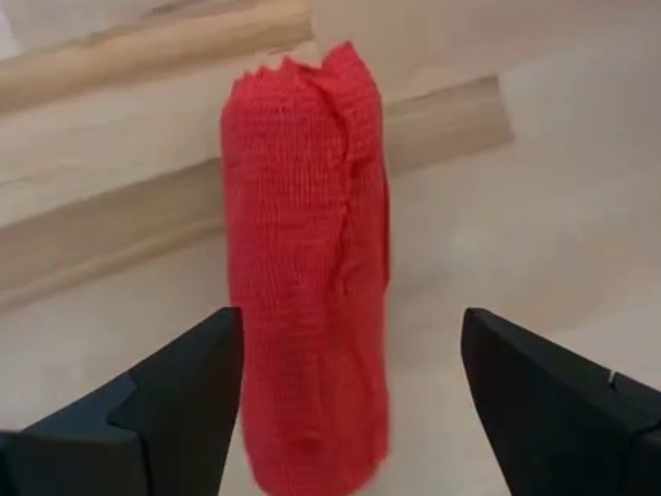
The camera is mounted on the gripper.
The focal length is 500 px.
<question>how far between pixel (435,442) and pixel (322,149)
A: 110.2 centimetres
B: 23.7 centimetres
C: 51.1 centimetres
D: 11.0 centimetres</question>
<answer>D</answer>
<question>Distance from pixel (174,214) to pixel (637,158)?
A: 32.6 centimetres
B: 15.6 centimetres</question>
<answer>B</answer>
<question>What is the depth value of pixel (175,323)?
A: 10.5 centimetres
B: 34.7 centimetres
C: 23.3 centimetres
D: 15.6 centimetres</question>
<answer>D</answer>
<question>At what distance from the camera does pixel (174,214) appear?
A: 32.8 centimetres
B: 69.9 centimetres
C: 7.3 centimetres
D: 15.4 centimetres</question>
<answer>D</answer>
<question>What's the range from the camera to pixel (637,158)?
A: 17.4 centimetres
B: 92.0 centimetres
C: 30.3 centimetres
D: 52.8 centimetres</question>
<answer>A</answer>
